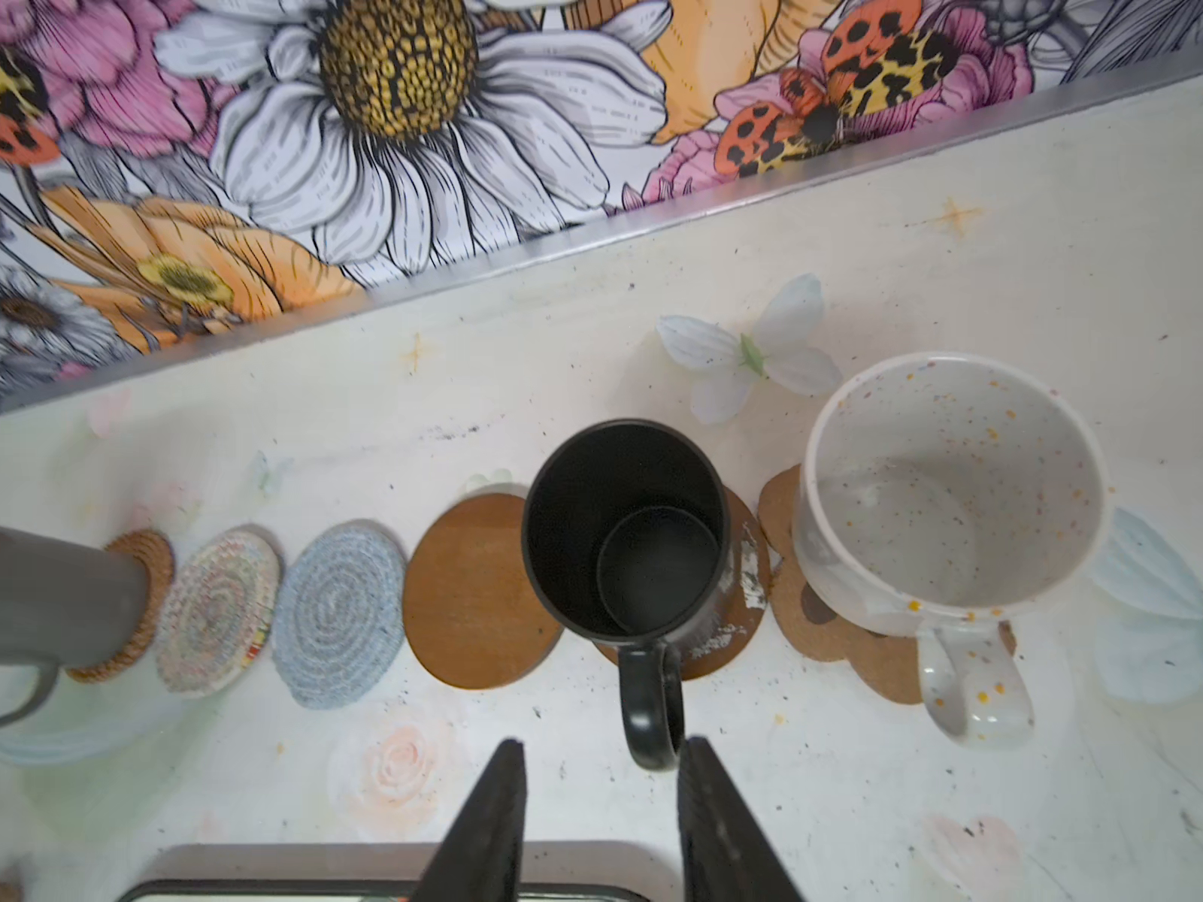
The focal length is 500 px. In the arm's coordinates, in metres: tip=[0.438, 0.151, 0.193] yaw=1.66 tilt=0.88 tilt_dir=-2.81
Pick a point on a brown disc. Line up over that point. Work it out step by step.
Brown disc: pixel (739, 635)
Going straight down, the gripper lands at: (697, 717)
Gap right in the picture ≈ 0.024 m
Gap up in the picture ≈ 0.036 m
Picture right, in the arm's axes = (cos(yaw), sin(yaw)) = (cos(1.66), sin(1.66)) = (-0.089, 0.996)
Picture up, in the arm's axes = (-sin(yaw), cos(yaw)) = (-0.996, -0.089)
Move = gap right × picture right + gap up × picture up = 0.024 × (-0.089, 0.996) + 0.036 × (-0.996, -0.089) = (-0.038, 0.021) m
Target = tip + move = (0.438, 0.151) + (-0.038, 0.021) = (0.400, 0.172) m
Distance to move = √((-0.038)² + 0.021²) = 0.043 m
Lined up already (within 0.02 m)? 0.043 ≥ 0.02, so no
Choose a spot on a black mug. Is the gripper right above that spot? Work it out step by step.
Black mug: pixel (626, 531)
Going straight down, the gripper lands at: (697, 717)
Gap right in the picture ≈ -0.030 m
Gap up in the picture ≈ 0.089 m
Picture right, in the arm's axes = (cos(yaw), sin(yaw)) = (cos(1.66), sin(1.66)) = (-0.089, 0.996)
Picture up, in the arm's axes = (-sin(yaw), cos(yaw)) = (-0.996, -0.089)
Move = gap right × picture right + gap up × picture up = -0.030 × (-0.089, 0.996) + 0.089 × (-0.996, -0.089) = (-0.086, -0.038) m
Target = tip + move = (0.438, 0.151) + (-0.086, -0.038) = (0.352, 0.113) m
Distance to move = √((-0.086)² + (-0.038)²) = 0.094 m
Lined up (within 0.02 m)? 0.094 ≥ 0.02, so no
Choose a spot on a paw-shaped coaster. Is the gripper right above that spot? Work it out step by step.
Paw-shaped coaster: pixel (876, 664)
Going straight down, the gripper lands at: (697, 717)
Gap right in the picture ≈ 0.086 m
Gap up in the picture ≈ 0.021 m
Picture right, in the arm's axes = (cos(yaw), sin(yaw)) = (cos(1.66), sin(1.66)) = (-0.089, 0.996)
Picture up, in the arm's axes = (-sin(yaw), cos(yaw)) = (-0.996, -0.089)
Move = gap right × picture right + gap up × picture up = 0.086 × (-0.089, 0.996) + 0.021 × (-0.996, -0.089) = (-0.029, 0.084) m
Target = tip + move = (0.438, 0.151) + (-0.029, 0.084) = (0.409, 0.235) m
Distance to move = √((-0.029)² + 0.084²) = 0.089 m
Lined up (within 0.02 m)? 0.089 ≥ 0.02, so no
